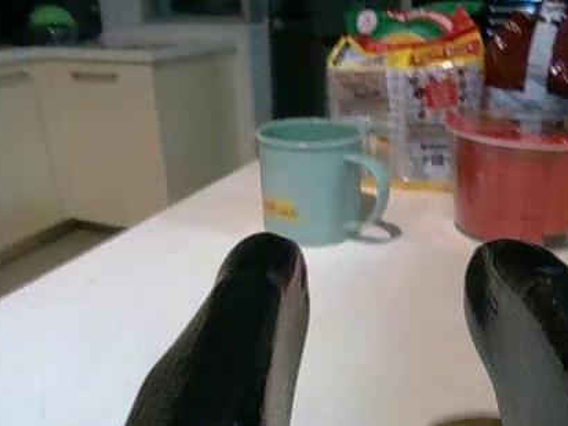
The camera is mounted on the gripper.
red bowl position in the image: [530, 178]
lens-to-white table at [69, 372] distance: 296 millimeters.
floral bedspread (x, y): Floral bedspread not found.
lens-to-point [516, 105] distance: 464 millimeters.
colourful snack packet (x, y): [400, 82]
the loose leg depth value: Loose leg not visible.
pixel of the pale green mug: [309, 181]
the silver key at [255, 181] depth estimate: Not found.
